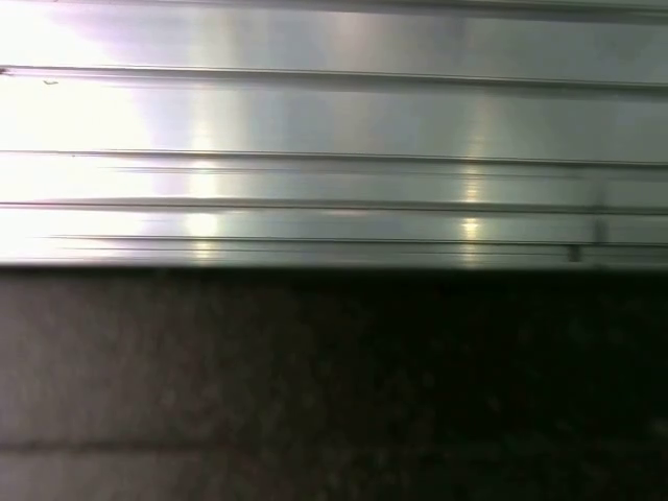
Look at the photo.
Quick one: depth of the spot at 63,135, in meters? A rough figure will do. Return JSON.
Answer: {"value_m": 0.20}
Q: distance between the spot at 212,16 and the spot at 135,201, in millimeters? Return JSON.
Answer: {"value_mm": 97}
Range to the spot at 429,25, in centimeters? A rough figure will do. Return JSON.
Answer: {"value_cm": 20}
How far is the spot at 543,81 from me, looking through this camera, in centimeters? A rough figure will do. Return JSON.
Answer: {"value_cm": 20}
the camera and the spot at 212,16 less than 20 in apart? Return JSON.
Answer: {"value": true}
